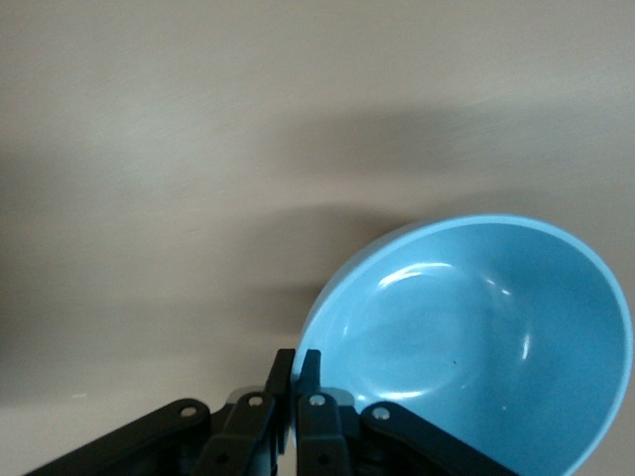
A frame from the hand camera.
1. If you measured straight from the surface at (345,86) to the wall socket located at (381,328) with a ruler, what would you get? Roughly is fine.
This image doesn't seem to have a wall socket in it.
